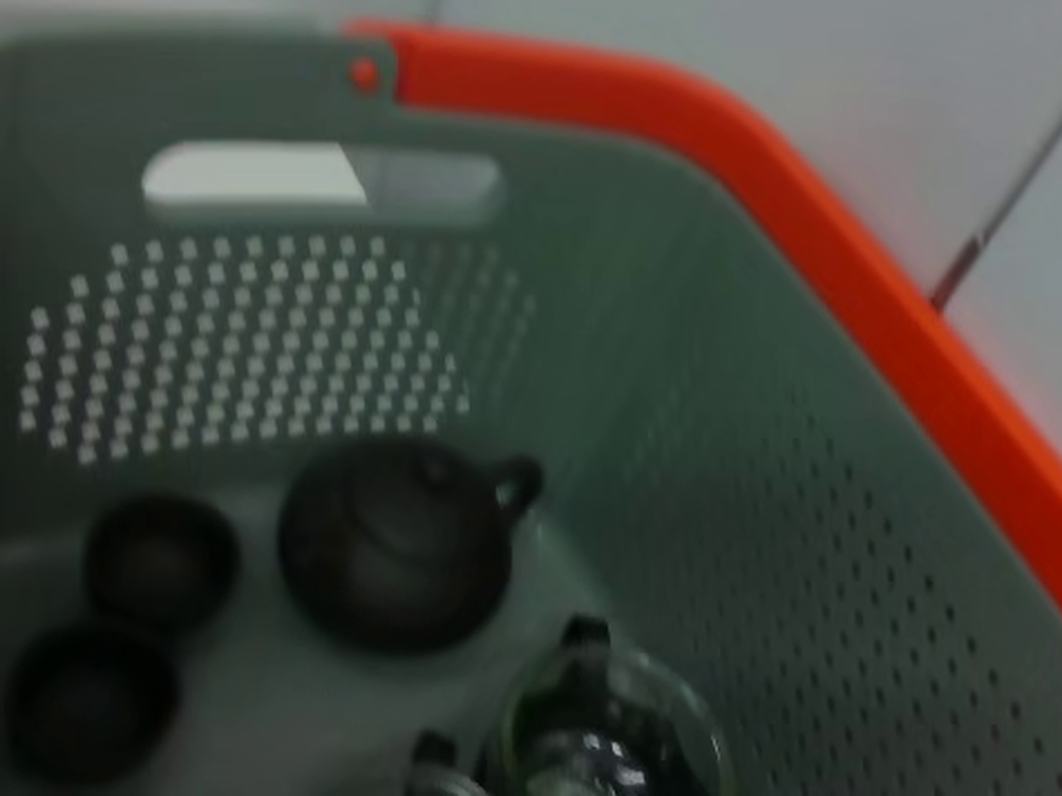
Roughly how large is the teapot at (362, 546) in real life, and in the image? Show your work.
Physical size ≈ 7.7 cm
Edge pixels: (278, 546), (508, 546)
Apparent size = 508 - 278 = 230 px
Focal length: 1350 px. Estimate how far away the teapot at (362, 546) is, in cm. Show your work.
Depth = focal length * physical size / apparent size = 1350 * 7.7 / 230 = 45.2 cm
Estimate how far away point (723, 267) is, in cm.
45.2
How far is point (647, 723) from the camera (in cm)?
43.3
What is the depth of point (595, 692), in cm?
43.2
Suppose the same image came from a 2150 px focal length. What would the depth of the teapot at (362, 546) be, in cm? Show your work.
Depth = focal length * physical size / apparent size = 2150 * 7.7 / 230 = 72.0 cm
